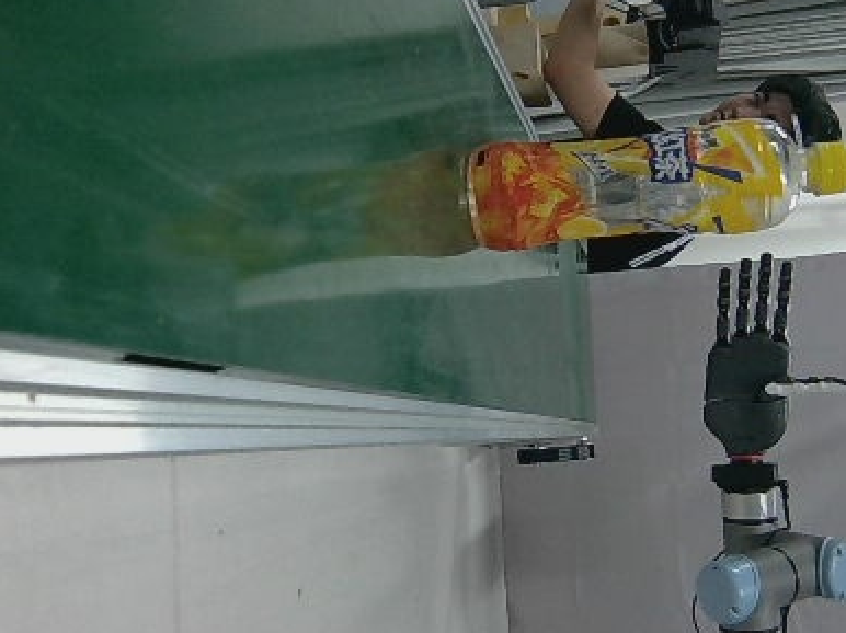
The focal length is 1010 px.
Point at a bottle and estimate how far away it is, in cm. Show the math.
Location: (728, 178)
Edge pixels: (654, 134), (663, 230)
Size in pixels = √((663 - 654)² + (230 - 134)²) = 96 px
Real size ≈ 5.6 cm
Distance = focal length · real size / size in pixels = 1010 · 5.6 / 96 = 58.9 cm
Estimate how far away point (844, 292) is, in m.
1.717
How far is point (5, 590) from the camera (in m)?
0.470
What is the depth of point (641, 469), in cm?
173.7
